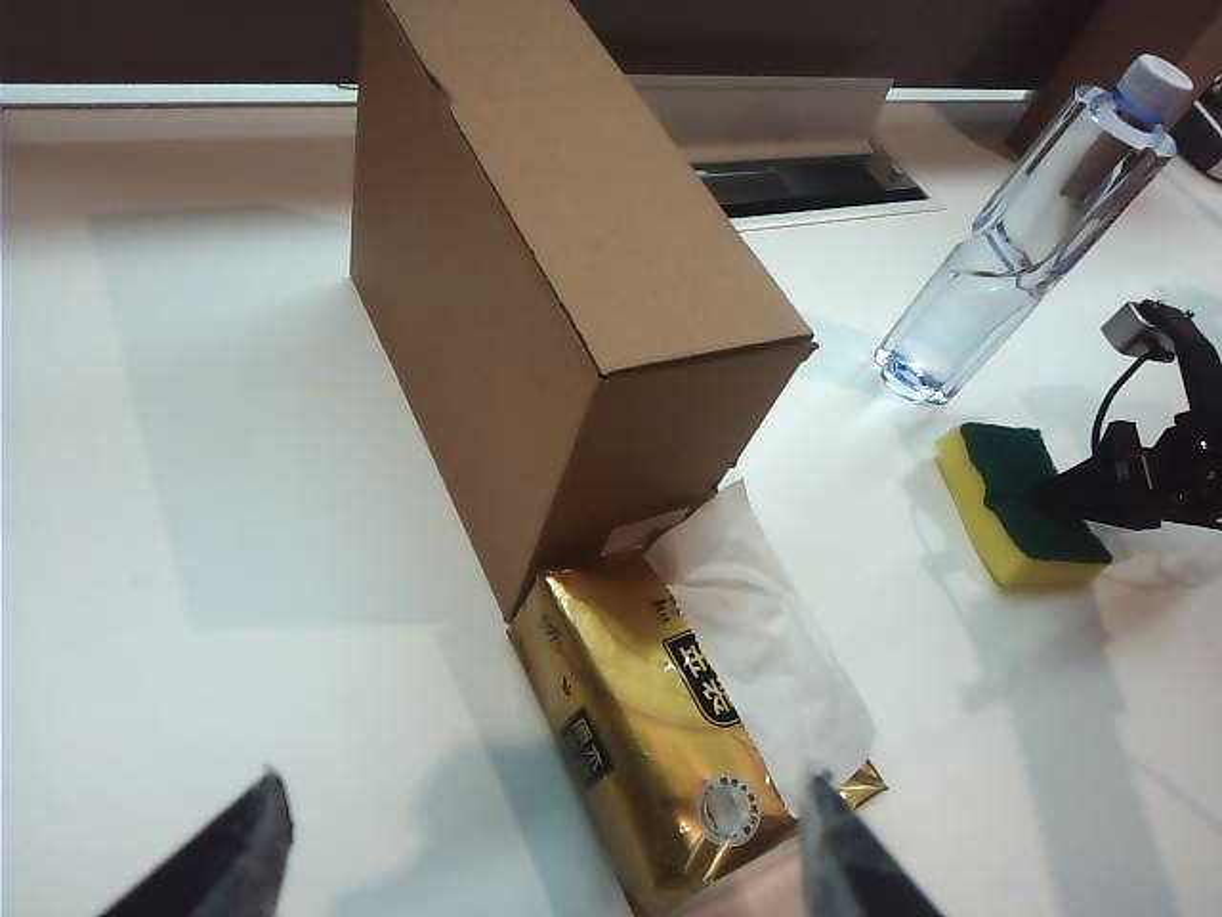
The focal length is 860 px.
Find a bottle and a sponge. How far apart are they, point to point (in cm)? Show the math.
Bottle: at (1104, 144), depth ≈ 44.8 cm
Sponge: at (1033, 549), depth ≈ 50.4 cm
Difference across the image ≈ 21.5 cm
Depth difference = 50.4 - 44.8 = 5.6 cm
Total distance = √(difference across the image² + depth difference²) = √(21.5² + 5.6²) = 22.2 cm
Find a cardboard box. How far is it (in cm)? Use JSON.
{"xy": [592, 344], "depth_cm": 27.5}
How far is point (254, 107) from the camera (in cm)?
56.7
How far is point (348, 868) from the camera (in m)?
0.319
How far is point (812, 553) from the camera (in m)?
0.484
